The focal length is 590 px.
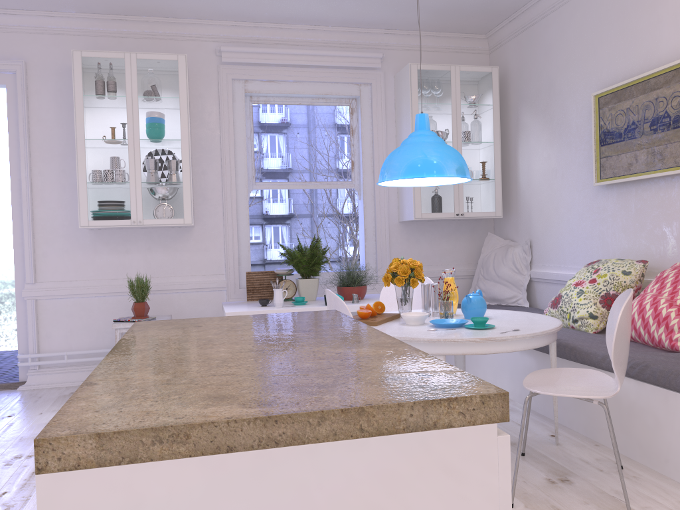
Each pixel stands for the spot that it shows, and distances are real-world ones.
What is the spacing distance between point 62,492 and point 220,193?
4.35m

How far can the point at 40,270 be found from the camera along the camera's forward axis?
465cm

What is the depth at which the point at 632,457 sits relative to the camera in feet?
9.13

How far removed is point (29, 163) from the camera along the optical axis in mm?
4597

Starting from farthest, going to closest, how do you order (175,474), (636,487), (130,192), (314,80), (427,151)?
(314,80), (130,192), (427,151), (636,487), (175,474)

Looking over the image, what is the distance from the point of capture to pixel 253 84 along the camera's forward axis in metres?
5.05

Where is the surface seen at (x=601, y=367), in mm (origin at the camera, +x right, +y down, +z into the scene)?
(1307, 563, 2945)

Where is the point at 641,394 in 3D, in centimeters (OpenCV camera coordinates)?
(139, 64, 271)

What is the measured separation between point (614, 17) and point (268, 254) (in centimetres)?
556

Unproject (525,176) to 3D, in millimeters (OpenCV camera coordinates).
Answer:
(1569, -665, 4978)

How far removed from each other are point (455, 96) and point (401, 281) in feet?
7.80

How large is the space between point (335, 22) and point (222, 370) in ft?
14.6

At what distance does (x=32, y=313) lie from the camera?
182 inches

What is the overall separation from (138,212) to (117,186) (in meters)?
0.24

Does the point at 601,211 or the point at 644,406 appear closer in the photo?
the point at 644,406

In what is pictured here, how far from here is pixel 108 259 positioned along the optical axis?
4.77 m

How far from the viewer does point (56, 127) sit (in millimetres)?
4662

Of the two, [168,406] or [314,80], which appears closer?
[168,406]

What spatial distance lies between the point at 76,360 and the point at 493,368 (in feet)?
10.5

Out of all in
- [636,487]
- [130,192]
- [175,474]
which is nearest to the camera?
[175,474]

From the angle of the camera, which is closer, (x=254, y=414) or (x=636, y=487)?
(x=254, y=414)

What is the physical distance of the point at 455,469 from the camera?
865mm

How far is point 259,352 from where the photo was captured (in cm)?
127
